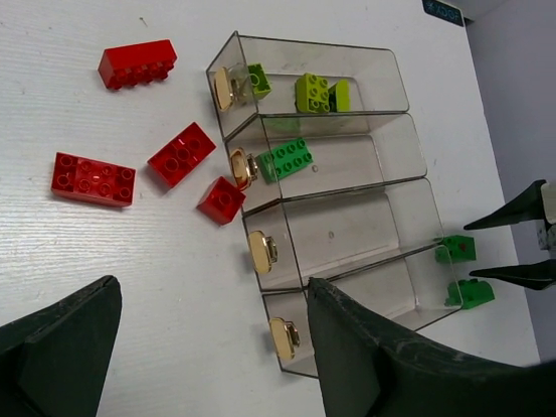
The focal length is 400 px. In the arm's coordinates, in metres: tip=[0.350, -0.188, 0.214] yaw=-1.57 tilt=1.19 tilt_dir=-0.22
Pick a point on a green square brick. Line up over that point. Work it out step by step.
Green square brick: pixel (291, 157)
Going straight down, the gripper lands at: (100, 314)
Offset right in the picture ≈ 0.181 m
Offset up in the picture ≈ 0.172 m
Picture right, in the arm's axes = (cos(yaw), sin(yaw)) = (cos(-1.57), sin(-1.57)) = (0.001, -1.000)
Picture up, in the arm's axes = (-sin(yaw), cos(yaw)) = (1.000, 0.001)
Move = offset right × picture right + offset up × picture up = 0.181 × (0.001, -1.000) + 0.172 × (1.000, 0.001) = (0.172, -0.181) m
Goal = tip + move = (0.350, -0.188) + (0.172, -0.181) = (0.522, -0.369) m
Length of the move = √(0.172² + (-0.181)²) = 0.250 m
Lined up already (within 0.02 m)? 0.250 ≥ 0.02, so no
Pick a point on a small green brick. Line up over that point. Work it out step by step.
Small green brick: pixel (311, 87)
Going straight down, the gripper lands at: (100, 314)
Offset right in the picture ≈ 0.202 m
Offset up in the picture ≈ 0.259 m
Picture right, in the arm's axes = (cos(yaw), sin(yaw)) = (cos(-1.57), sin(-1.57)) = (0.001, -1.000)
Picture up, in the arm's axes = (-sin(yaw), cos(yaw)) = (1.000, 0.001)
Move = offset right × picture right + offset up × picture up = 0.202 × (0.001, -1.000) + 0.259 × (1.000, 0.001) = (0.259, -0.202) m
Goal = tip + move = (0.350, -0.188) + (0.259, -0.202) = (0.609, -0.390) m
Length of the move = √(0.259² + (-0.202)²) = 0.328 m
Lined up already (within 0.02 m)? 0.328 ≥ 0.02, so no
